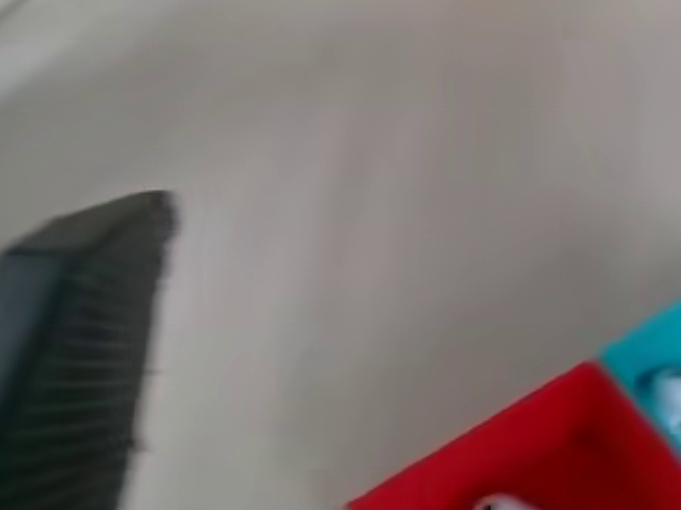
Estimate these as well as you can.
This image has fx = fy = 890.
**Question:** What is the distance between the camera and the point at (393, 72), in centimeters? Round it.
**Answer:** 35cm

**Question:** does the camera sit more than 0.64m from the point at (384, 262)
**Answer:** no

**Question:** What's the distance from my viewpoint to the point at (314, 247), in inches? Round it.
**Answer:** 12in

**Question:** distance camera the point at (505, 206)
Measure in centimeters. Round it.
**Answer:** 30cm

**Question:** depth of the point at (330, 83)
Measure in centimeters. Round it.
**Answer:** 35cm

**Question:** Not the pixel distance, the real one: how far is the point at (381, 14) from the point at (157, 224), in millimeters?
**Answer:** 296mm

